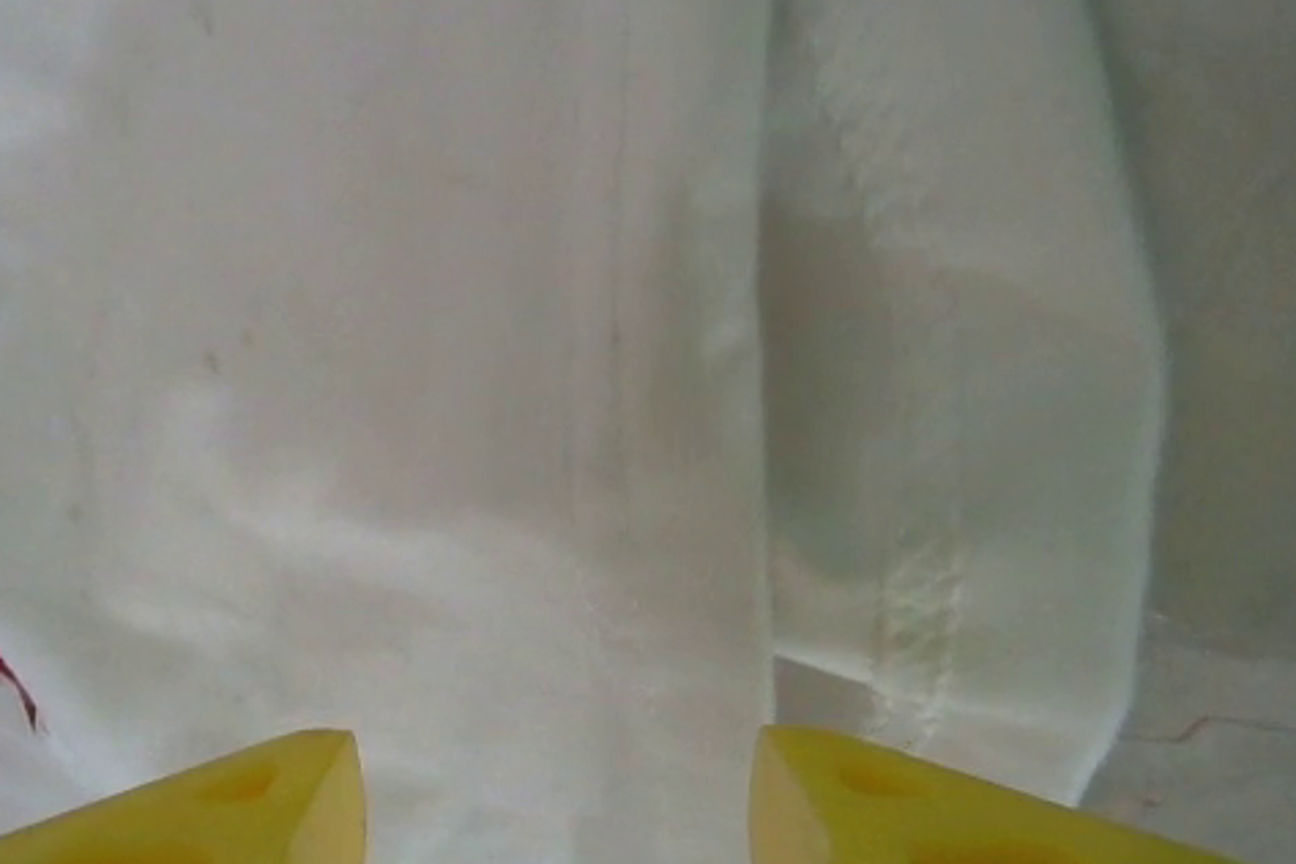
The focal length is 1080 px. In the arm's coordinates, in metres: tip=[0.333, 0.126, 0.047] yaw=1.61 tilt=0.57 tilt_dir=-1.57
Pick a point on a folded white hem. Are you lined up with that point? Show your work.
Folded white hem: pixel (673, 321)
Going straight down, the gripper lands at: (718, 585)
Gap right in the picture ≈ -0.007 m
Gap up in the picture ≈ 0.030 m
Picture right, in the arm's axes = (cos(yaw), sin(yaw)) = (cos(1.61), sin(1.61)) = (-0.039, 0.999)
Picture up, in the arm's axes = (-sin(yaw), cos(yaw)) = (-0.999, -0.039)
Move = gap right · picture right + gap up · picture up = -0.007 · (-0.039, 0.999) + 0.030 · (-0.999, -0.039) = (-0.030, -0.008) m
Target = tip + move = (0.333, 0.126) + (-0.030, -0.008) = (0.303, 0.118) m
Length of the move = √((-0.030)² + (-0.008)²) = 0.031 m
Lined up (within 0.02 m)? 0.031 ≥ 0.02, so no
